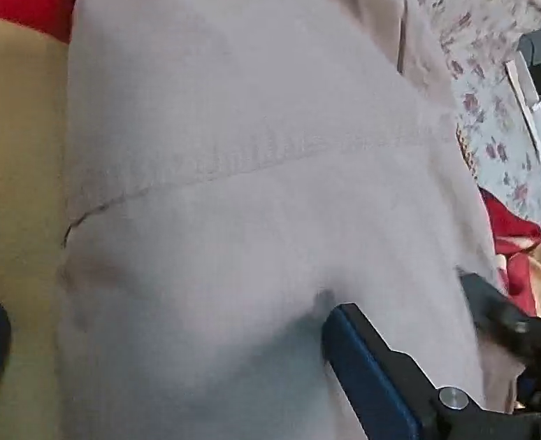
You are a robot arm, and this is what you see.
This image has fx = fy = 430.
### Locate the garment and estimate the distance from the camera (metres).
(242, 229), 0.110 m

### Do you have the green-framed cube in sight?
No

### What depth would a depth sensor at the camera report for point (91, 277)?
About 0.099 m

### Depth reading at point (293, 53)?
About 0.139 m

